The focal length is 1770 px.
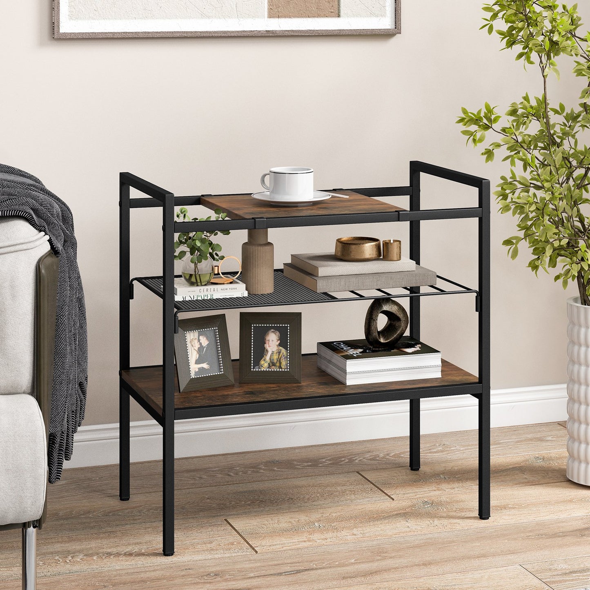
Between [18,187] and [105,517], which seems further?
[105,517]

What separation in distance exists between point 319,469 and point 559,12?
56.7 inches

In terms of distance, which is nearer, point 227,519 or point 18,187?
point 18,187

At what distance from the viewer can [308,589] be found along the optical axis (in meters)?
3.61

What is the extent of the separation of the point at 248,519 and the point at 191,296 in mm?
643

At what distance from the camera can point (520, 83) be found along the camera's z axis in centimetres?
524

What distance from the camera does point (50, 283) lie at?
308 centimetres

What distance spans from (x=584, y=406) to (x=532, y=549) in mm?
759

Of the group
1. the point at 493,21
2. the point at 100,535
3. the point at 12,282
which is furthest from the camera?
the point at 493,21

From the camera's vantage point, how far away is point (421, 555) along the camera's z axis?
3.90m

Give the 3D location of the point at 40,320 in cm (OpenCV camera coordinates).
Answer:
(-44, 4, 305)

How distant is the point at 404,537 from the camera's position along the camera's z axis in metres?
4.06

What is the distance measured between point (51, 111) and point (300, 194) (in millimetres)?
836

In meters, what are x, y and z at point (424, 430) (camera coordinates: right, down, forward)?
(0.40, 0.41, 5.42)

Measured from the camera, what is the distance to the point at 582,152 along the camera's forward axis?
4464 millimetres

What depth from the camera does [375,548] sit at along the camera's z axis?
3.96m

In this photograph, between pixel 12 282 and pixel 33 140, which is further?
pixel 33 140

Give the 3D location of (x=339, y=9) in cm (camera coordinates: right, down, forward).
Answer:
(12, -78, 481)

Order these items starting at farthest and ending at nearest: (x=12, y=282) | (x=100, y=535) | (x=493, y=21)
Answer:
(x=493, y=21) > (x=100, y=535) > (x=12, y=282)

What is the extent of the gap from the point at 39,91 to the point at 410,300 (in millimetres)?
1146

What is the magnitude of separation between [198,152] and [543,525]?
1404 mm

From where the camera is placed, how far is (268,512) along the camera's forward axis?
4335 mm

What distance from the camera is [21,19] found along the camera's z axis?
14.4 ft
